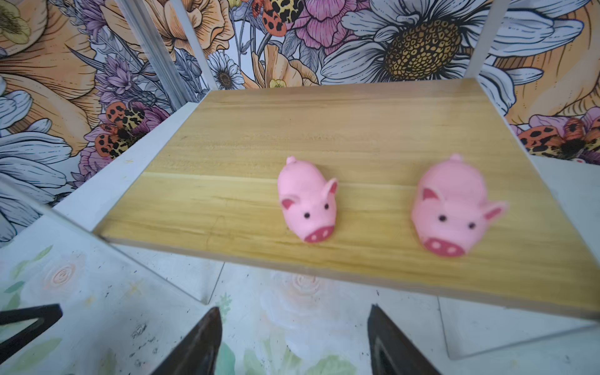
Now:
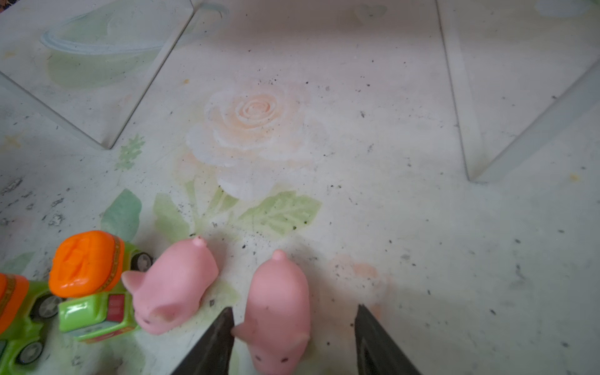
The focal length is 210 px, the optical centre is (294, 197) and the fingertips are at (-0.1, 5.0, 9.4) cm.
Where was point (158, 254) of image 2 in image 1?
out of view
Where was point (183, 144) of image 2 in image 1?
[259, 305]
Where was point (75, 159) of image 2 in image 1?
[183, 310]
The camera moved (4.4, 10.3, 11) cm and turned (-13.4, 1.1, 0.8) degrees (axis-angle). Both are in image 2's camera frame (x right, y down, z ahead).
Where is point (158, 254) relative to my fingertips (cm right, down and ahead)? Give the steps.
Same point in image 1: out of view, so can't triangulate
Estimated depth ≈ 13.7 cm
Right of the camera ≈ -8.9 cm
Down from the camera ≈ 3.4 cm
Offset = (right, down, depth) - fingertips = (-8.9, 3.4, 13.7) - (-0.1, 5.0, 9.4) = (-8.8, -1.6, 4.3) cm
Between the fingers? no
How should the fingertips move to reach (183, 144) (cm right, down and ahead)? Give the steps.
Same point in image 1: (259, 305)
Lens distortion: small, but non-square pixels can throw off triangulation
Estimated depth ≈ 17.4 cm
Right of the camera ≈ -9.2 cm
Down from the camera ≈ -4.2 cm
Offset = (right, down, depth) - fingertips = (-9.2, -4.2, 17.4) - (-0.1, 5.0, 9.4) = (-9.1, -9.2, 8.0) cm
Between the fingers? no
